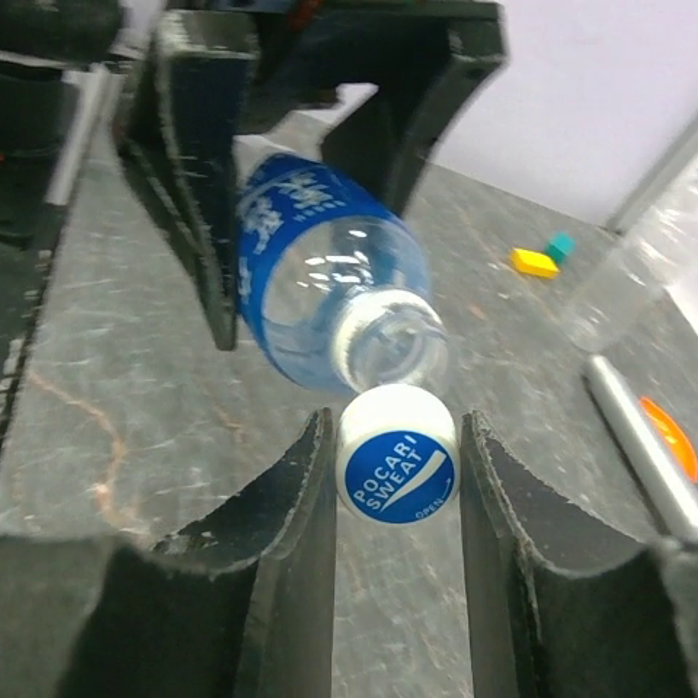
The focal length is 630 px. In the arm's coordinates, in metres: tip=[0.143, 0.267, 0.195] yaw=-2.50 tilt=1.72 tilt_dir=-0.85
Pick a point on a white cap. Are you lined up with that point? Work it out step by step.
White cap: at (397, 454)
Where the gripper would land, going straight down: (403, 421)
Gap right in the picture ~ -0.005 m
Gap up in the picture ~ -0.017 m
Picture right, in the arm's axes = (cos(yaw), sin(yaw)) = (cos(-2.50), sin(-2.50)) = (-0.801, -0.598)
Picture up, in the arm's axes = (-sin(yaw), cos(yaw)) = (0.598, -0.801)
Move = gap right * picture right + gap up * picture up = -0.005 * (-0.801, -0.598) + (-0.017) * (0.598, -0.801) = (-0.006, 0.017) m
New position = tip + move = (0.143, 0.267) + (-0.006, 0.017) = (0.137, 0.284) m
Distance to move = sqrt((-0.006)**2 + 0.017**2) = 0.018 m
Lined up (within 0.02 m)? 0.018 < 0.02, so yes
